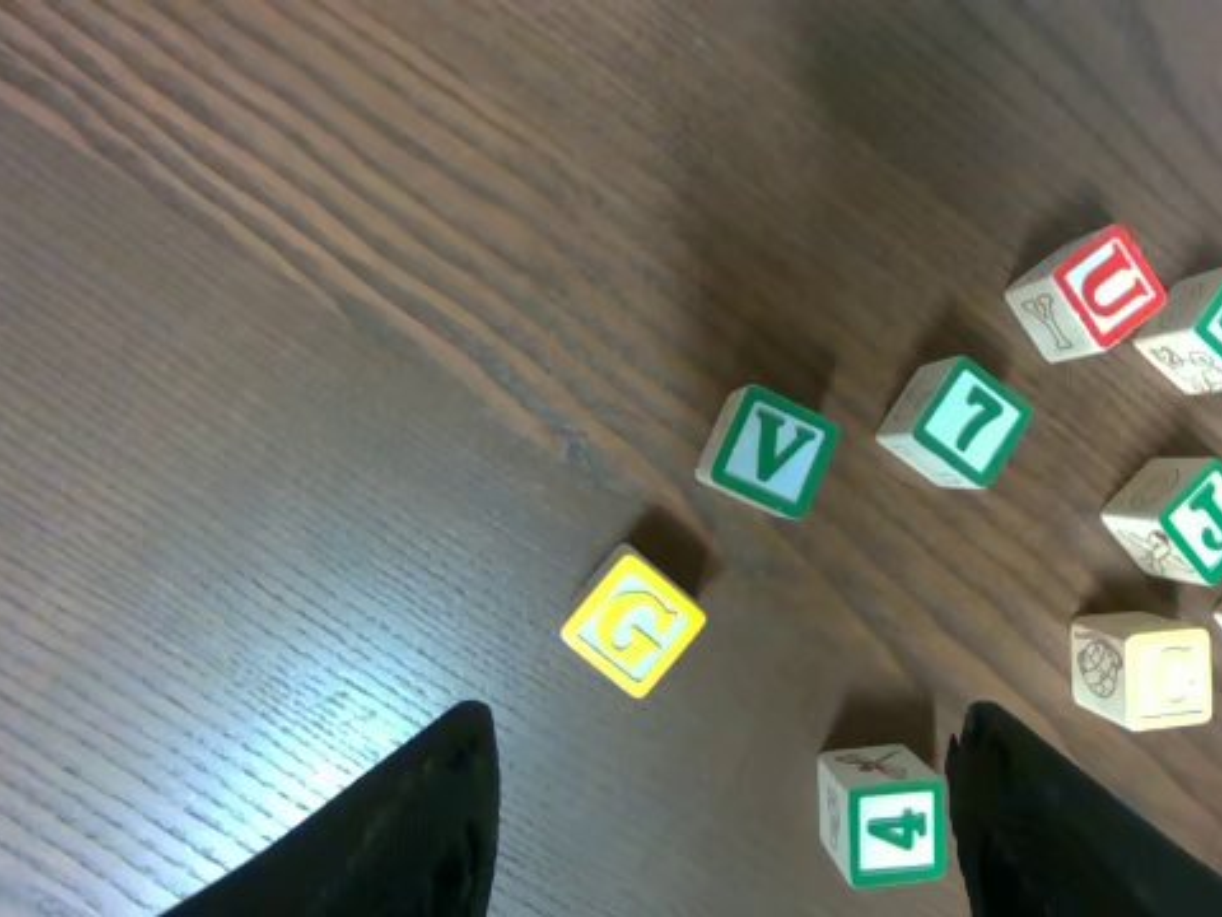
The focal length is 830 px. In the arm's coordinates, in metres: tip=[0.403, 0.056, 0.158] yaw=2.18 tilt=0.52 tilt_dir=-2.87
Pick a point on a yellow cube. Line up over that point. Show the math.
Yellow cube: pixel (637, 622)
Spot straight below the gripper: (620, 597)
Gap right in the image ~ 0.005 m
Gap up in the image ~ -0.007 m
Image right, in the arm's axes = (cos(yaw), sin(yaw)) = (cos(2.18), sin(2.18)) = (-0.572, 0.820)
Image up, in the arm's axes = (-sin(yaw), cos(yaw)) = (-0.820, -0.572)
Move = gap right * image right + gap up * image up = 0.005 * (-0.572, 0.820) + (-0.007) * (-0.820, -0.572) = (0.003, 0.008) m
Goal = tip + move = (0.403, 0.056) + (0.003, 0.008) = (0.406, 0.064) m
Distance to move = sqrt(0.003**2 + 0.008**2) = 0.009 m
Lined up before moving (within 0.02 m)? 0.009 < 0.02, so yes
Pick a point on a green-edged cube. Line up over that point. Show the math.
Green-edged cube: pixel (958, 419)
Spot straight below the gripper: (620, 597)
Gap right in the image ~ 0.098 m
Gap up in the image ~ 0.051 m
Image right, in the arm's axes = (cos(yaw), sin(yaw)) = (cos(2.18), sin(2.18)) = (-0.572, 0.820)
Image up, in the arm's axes = (-sin(yaw), cos(yaw)) = (-0.820, -0.572)
Move = gap right * image right + gap up * image up = 0.098 * (-0.572, 0.820) + 0.051 * (-0.820, -0.572) = (-0.098, 0.051) m
Goal = tip + move = (0.403, 0.056) + (-0.098, 0.051) = (0.305, 0.107) m
Distance to move = sqrt((-0.098)**2 + 0.051**2) = 0.110 m
Lined up before moving (within 0.02 m)? 0.110 >= 0.02, so no
